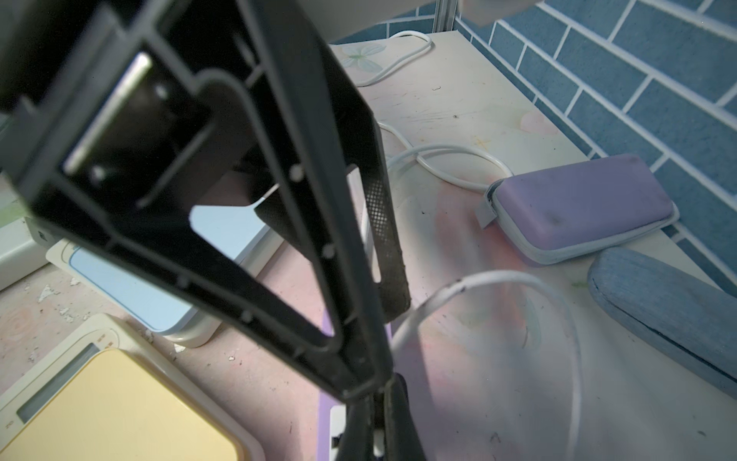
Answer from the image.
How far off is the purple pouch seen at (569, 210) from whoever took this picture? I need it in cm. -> around 21.9 cm
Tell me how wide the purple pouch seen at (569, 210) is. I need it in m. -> around 0.079 m
